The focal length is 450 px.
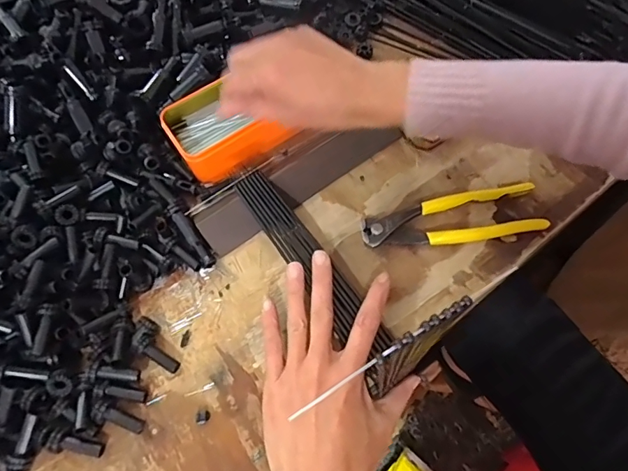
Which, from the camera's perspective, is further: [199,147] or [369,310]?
[199,147]

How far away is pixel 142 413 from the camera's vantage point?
378 mm

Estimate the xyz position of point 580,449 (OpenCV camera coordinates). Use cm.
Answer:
(24.3, 19.3, 41.1)

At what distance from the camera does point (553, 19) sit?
468 millimetres

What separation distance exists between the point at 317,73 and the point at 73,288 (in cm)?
26.7

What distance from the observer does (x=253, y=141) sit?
17.80 inches

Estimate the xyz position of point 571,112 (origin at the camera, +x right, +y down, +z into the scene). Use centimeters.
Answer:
(18.5, -8.9, 30.4)

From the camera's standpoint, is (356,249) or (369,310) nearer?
(369,310)

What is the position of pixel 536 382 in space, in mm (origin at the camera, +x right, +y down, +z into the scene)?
(214, 140, 432)

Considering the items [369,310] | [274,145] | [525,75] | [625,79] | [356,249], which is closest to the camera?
[625,79]

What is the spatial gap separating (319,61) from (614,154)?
0.748ft

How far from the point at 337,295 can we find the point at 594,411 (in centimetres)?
26.5

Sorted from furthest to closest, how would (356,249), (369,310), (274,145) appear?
(274,145)
(356,249)
(369,310)

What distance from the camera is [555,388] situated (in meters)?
0.43

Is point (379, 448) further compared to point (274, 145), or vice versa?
point (274, 145)

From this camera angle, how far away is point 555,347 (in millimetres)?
435

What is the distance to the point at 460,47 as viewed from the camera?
492 mm

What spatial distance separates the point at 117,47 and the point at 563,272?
0.80m

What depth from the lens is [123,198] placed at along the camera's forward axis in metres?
0.44

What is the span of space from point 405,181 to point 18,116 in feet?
1.23

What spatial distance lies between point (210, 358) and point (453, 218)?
0.25 metres

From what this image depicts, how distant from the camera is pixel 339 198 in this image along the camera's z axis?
43.8 cm

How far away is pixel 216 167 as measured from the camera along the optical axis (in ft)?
1.47
